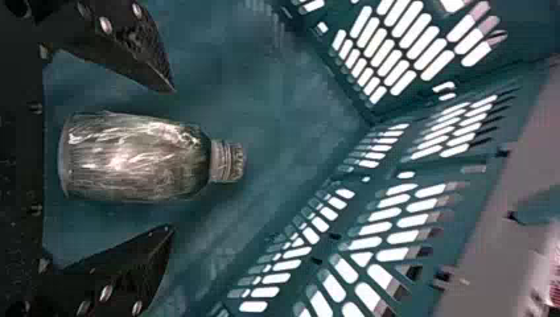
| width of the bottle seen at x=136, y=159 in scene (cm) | 6.3 |
